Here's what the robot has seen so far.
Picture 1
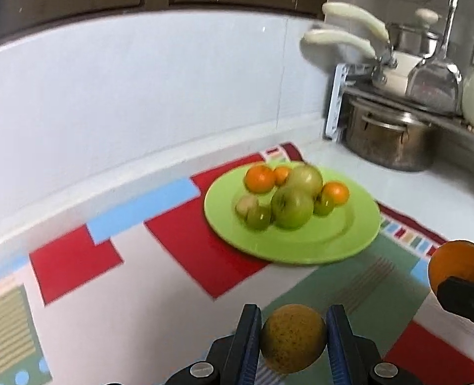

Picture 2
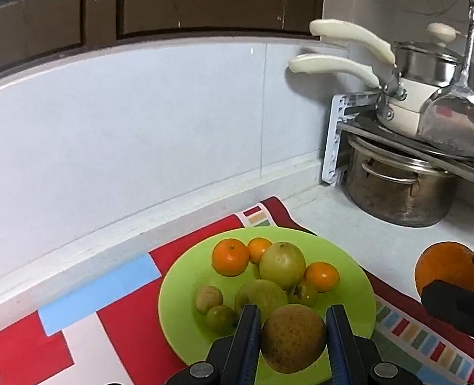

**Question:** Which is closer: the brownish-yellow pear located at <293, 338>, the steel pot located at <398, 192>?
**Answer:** the brownish-yellow pear

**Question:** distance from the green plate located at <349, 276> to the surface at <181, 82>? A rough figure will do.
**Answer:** ~29cm

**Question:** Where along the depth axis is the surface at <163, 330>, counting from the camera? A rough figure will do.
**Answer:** ~25cm

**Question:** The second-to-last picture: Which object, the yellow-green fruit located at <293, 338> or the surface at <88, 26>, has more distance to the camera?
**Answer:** the surface at <88, 26>

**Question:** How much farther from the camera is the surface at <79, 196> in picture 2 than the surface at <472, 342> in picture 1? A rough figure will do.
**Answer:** 10cm

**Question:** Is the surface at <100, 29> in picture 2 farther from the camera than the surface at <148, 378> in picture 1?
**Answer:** yes

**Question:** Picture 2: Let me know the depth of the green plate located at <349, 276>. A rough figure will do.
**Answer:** ~30cm

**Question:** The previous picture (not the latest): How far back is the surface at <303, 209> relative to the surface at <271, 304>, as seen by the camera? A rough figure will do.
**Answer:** ~7cm

